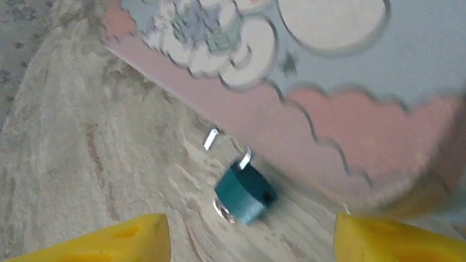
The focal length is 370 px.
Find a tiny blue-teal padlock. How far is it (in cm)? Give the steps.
Position in the image: (245, 194)
Endpoints: (225, 171), (260, 216)
Apparent size = sqrt((260 - 225)**2 + (216 - 171)**2) = 57 px
Actual size ~ 2.5 cm
Depth = focal length * actual size / apparent size = 370 * 2.5 / 57 = 16.2 cm
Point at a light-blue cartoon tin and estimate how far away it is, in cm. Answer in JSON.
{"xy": [322, 7], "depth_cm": 8.1}
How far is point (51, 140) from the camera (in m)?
0.390
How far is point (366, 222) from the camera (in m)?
0.082
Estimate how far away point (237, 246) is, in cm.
17.3
